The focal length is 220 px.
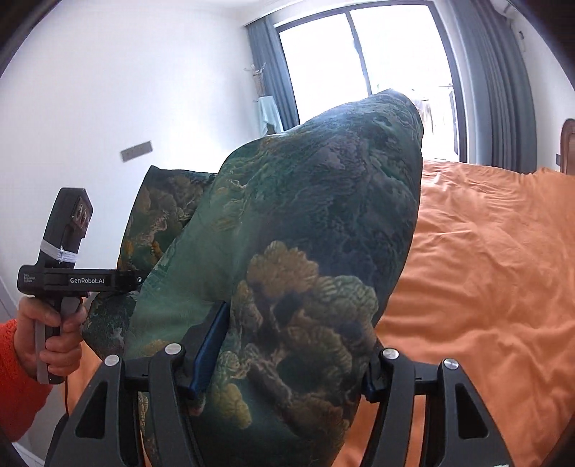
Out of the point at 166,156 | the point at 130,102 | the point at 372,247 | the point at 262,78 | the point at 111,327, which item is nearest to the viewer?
the point at 372,247

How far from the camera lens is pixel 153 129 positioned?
132.2 cm

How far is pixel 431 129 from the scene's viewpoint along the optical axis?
190.3 cm

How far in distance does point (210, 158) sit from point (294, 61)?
5.915 ft

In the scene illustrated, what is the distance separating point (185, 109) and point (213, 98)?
346 mm

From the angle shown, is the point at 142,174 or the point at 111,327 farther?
the point at 142,174

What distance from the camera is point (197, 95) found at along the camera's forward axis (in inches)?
60.27

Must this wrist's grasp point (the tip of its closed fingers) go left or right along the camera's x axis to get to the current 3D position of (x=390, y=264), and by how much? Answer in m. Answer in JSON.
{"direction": "right", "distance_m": 0.045}

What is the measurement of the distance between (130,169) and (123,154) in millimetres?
135

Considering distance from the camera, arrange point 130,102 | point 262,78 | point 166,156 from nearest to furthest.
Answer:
point 130,102
point 166,156
point 262,78

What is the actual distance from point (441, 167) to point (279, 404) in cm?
131.7

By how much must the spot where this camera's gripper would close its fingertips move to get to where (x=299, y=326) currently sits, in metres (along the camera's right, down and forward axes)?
(0.005, -0.009, -0.053)

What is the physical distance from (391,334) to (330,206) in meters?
0.24

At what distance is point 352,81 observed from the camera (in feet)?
6.51

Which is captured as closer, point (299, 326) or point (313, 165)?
point (299, 326)

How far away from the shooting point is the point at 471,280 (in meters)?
0.28

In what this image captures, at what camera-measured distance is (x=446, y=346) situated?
202 millimetres

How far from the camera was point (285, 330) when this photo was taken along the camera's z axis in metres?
0.08

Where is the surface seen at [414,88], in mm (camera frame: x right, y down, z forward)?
(1547, -1877, 1732)

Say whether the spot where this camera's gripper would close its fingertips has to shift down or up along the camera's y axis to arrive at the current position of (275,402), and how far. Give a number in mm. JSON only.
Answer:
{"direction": "down", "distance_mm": 20}

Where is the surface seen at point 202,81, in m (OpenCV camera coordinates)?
(-0.728, -1.536, 1.518)

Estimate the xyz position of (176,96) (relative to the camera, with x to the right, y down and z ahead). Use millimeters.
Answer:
(-875, -1269, 1375)

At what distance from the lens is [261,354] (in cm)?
7.8

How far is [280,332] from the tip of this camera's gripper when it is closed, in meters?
0.05

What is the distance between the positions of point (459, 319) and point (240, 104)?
247.4cm

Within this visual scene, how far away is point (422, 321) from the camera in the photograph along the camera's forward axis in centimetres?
24.9

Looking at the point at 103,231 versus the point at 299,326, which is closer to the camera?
the point at 299,326
